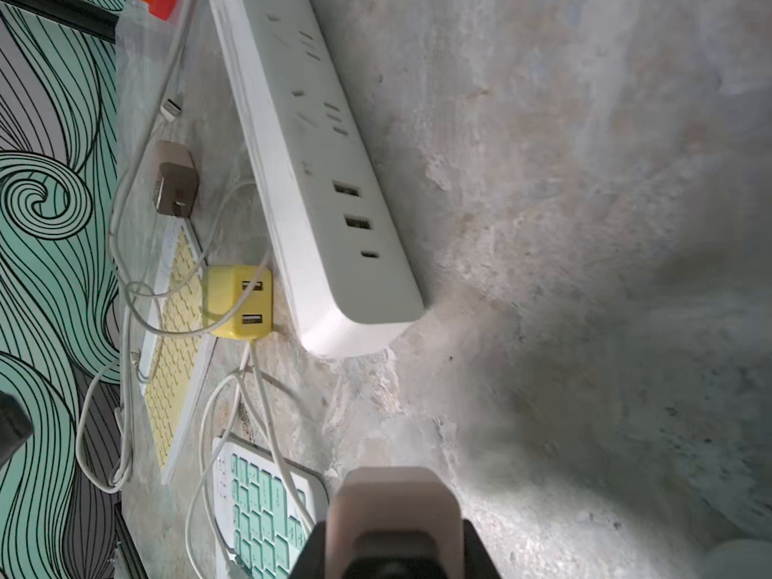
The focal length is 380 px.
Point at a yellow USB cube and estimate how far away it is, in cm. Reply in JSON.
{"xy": [238, 301], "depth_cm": 21.4}
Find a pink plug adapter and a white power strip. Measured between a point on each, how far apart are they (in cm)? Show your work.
Pink plug adapter: at (392, 507), depth ≈ 7.3 cm
White power strip: at (320, 179), depth ≈ 13.5 cm
Difference in the image plane ≈ 8.3 cm
Depth difference = 13.5 − 7.3 = 6.2 cm
Total distance = √(difference in the image plane² + depth difference²) = √(8.3² + 6.2²) = 10.4 cm
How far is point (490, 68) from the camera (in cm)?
12.5
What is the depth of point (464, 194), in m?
0.133
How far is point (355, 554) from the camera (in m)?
0.070
